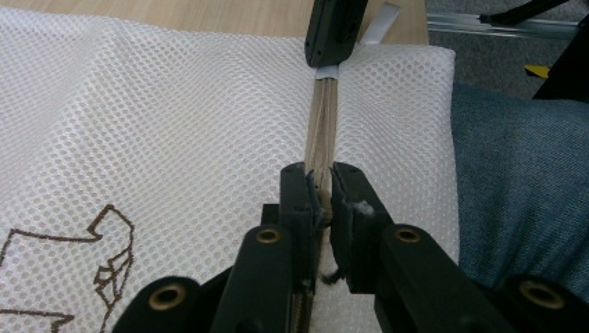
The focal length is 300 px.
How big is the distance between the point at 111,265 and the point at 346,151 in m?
0.118

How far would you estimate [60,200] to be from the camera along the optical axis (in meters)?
0.143

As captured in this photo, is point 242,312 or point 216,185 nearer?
point 242,312

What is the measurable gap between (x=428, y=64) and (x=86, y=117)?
0.616 feet

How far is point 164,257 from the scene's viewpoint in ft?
0.438

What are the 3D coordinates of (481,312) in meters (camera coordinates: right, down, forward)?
(0.030, 0.024, 0.048)

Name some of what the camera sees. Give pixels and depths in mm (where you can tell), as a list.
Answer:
- white mesh bag (172,125)
- desk (209,17): 209 mm

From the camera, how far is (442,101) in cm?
15.7

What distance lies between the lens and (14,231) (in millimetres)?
136

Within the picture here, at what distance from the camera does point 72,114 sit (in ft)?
0.527

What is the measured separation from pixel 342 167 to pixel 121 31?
0.175 meters

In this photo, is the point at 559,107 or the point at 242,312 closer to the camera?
the point at 242,312

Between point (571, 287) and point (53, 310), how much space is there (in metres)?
0.266

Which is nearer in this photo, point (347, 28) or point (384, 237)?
point (384, 237)

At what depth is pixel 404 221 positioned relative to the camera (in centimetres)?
13.1

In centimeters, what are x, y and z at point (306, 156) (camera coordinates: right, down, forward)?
(0.6, -0.5, 15.0)

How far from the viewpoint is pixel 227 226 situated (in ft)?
0.451

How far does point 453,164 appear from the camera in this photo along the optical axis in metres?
0.144
